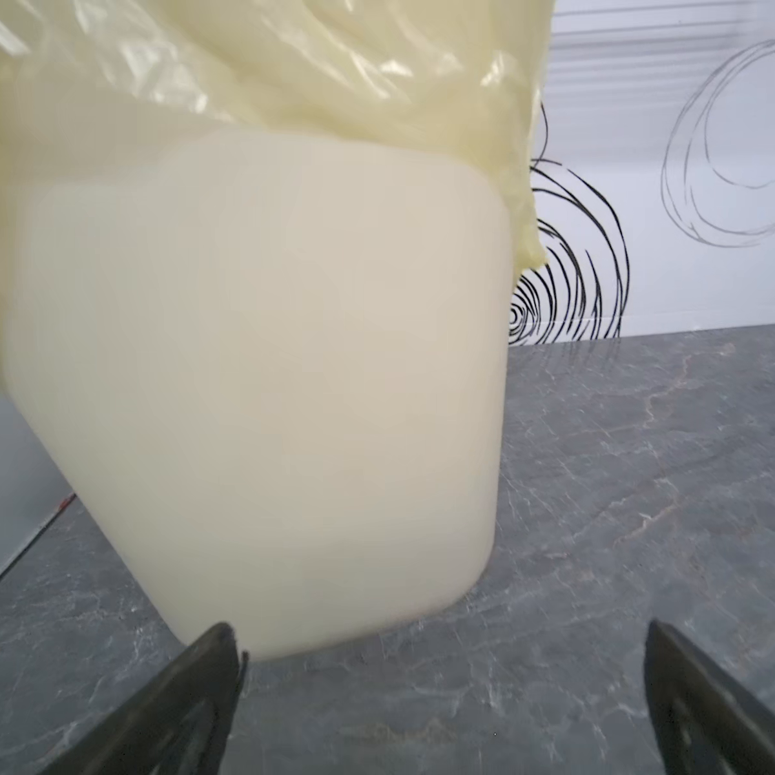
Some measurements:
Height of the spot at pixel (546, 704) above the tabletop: 0.0 cm
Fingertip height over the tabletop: 12.3 cm
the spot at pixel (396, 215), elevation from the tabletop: 19.5 cm
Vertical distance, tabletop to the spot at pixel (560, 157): 17.9 cm
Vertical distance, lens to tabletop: 21.4 cm
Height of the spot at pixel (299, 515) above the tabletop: 10.3 cm
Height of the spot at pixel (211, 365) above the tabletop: 16.3 cm
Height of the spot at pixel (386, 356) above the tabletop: 15.7 cm
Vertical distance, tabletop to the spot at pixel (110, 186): 20.7 cm
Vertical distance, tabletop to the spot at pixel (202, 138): 21.5 cm
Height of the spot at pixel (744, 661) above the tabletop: 0.0 cm
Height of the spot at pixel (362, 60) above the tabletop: 22.6 cm
